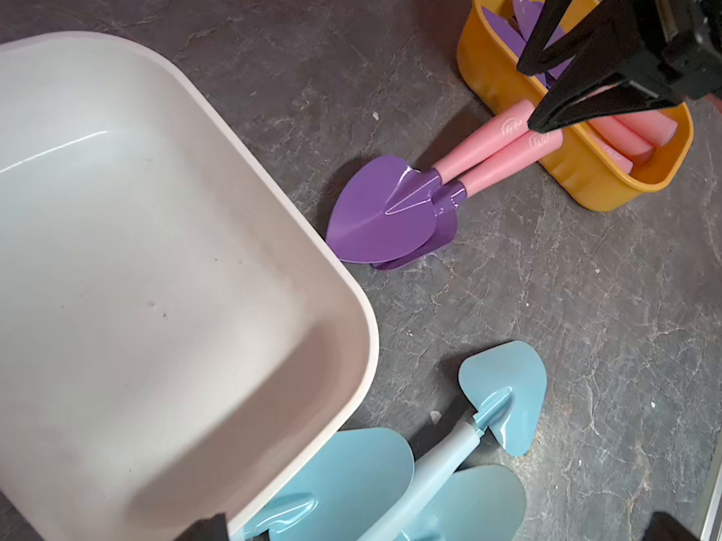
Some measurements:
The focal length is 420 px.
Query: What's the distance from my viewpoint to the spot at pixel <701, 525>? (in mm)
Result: About 311 millimetres.
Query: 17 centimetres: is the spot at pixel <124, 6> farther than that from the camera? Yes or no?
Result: yes
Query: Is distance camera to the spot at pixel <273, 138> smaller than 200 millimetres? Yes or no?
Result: no
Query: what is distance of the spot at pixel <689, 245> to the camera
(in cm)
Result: Its depth is about 43.0 centimetres.
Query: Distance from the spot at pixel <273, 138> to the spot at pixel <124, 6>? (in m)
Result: Estimated: 0.136 metres.
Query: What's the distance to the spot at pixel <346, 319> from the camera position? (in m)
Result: Its depth is about 0.261 metres.
